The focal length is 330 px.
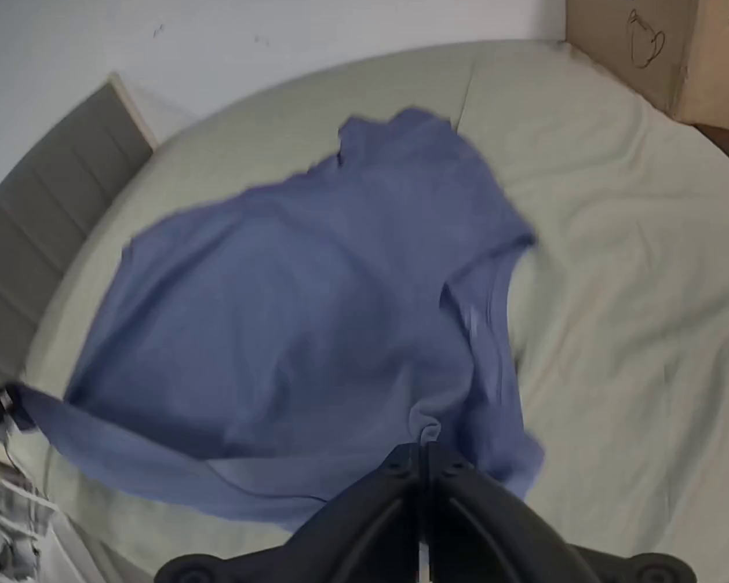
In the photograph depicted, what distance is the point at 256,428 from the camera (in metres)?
0.234

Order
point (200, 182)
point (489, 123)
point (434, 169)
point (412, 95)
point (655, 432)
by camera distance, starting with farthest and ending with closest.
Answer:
point (200, 182), point (412, 95), point (489, 123), point (434, 169), point (655, 432)

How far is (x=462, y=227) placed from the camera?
27.7 centimetres

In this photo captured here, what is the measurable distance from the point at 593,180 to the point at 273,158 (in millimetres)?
487

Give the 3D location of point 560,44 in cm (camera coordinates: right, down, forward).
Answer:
(51.5, -72.8, 65.1)

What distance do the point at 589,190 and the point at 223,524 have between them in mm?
474

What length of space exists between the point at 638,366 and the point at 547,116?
0.398 metres

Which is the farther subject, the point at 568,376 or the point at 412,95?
the point at 412,95

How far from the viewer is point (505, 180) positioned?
1.083 ft

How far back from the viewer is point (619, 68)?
45.9 cm

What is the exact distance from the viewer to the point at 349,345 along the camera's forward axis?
24.7 cm

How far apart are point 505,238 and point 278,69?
1010 mm

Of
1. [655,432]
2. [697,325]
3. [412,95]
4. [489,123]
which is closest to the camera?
[655,432]

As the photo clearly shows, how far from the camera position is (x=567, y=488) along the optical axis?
154 mm

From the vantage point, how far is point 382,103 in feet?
1.816

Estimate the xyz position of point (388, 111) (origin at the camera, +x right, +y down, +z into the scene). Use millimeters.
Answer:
(31, -313, 520)

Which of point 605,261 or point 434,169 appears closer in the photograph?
point 605,261

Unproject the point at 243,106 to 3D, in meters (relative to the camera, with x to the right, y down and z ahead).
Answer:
(-0.391, -0.563, 0.884)

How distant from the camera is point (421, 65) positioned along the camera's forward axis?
0.670m

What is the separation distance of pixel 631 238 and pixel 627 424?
182mm

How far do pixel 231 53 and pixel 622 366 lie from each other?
49.04 inches

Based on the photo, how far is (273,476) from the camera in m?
0.200
